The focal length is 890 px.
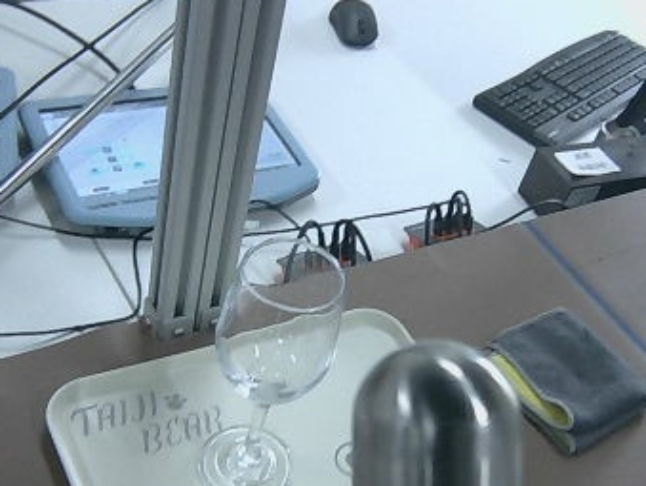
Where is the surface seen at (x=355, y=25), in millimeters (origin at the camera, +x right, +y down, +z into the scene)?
(50, -327, 1382)

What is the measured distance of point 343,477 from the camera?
2.144 feet

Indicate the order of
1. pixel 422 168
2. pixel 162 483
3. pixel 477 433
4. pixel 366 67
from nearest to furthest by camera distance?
pixel 477 433 < pixel 162 483 < pixel 422 168 < pixel 366 67

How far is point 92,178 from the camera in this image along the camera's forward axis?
0.98m

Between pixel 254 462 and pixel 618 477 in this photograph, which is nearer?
pixel 254 462

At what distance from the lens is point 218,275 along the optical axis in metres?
0.70

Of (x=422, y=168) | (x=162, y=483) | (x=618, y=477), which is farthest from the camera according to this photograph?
(x=422, y=168)

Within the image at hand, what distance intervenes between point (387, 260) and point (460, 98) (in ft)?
1.76

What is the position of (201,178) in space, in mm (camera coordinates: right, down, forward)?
(-85, -45, 635)

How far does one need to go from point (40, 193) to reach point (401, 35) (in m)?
0.68

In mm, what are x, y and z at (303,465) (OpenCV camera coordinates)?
(-15, 167, 654)

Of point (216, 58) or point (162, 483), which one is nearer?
point (216, 58)

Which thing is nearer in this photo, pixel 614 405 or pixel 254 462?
pixel 254 462

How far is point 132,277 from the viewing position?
2.987 ft

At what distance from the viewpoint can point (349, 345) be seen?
0.76m

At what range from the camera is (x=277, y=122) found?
113.1 centimetres

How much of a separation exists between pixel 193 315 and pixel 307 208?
35.5 centimetres

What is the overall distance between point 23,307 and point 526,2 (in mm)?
1124

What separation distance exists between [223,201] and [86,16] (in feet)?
2.32

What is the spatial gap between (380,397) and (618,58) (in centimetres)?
150.5

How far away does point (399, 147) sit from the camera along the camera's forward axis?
1.20 meters

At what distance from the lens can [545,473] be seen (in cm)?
69.6

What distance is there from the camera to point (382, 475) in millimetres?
99
